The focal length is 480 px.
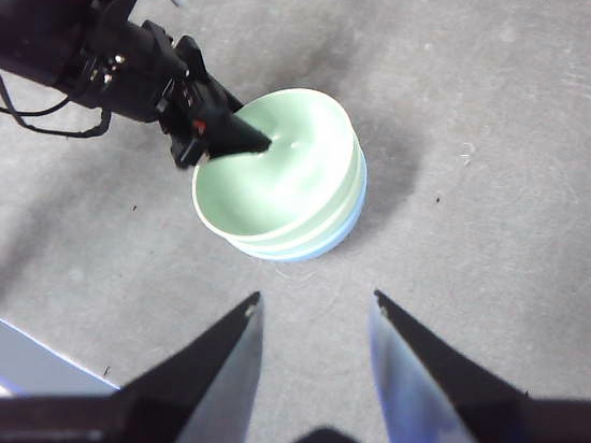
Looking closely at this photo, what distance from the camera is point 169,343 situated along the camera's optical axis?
439 mm

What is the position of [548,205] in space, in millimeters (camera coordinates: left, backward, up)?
(-205, -386, 13)

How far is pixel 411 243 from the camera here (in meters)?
0.408

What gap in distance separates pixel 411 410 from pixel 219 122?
282 millimetres

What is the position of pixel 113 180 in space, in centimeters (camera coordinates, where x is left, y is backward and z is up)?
(19.3, -52.5, 4.4)

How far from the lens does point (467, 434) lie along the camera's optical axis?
0.230ft

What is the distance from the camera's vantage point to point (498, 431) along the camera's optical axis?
61 mm

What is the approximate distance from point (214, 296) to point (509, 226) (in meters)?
0.262

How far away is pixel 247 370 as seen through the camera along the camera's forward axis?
11.0cm

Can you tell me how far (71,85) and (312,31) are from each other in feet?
0.958

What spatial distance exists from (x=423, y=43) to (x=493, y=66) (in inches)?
2.89

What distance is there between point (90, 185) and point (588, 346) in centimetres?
48.7

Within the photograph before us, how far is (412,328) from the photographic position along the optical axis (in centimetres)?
10.6

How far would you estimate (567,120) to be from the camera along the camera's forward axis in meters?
0.405

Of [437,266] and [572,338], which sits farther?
[437,266]

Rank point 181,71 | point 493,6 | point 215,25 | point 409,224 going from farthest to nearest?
point 215,25
point 493,6
point 409,224
point 181,71

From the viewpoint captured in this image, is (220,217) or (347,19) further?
(347,19)

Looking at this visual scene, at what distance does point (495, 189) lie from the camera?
402 mm

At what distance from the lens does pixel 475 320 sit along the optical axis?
1.223ft

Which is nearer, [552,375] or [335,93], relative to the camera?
[552,375]

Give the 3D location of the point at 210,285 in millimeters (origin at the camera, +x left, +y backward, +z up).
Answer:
(78, -449, -58)

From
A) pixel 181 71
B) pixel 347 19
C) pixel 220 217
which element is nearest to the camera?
pixel 181 71

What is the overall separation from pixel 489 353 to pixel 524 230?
10.2 centimetres
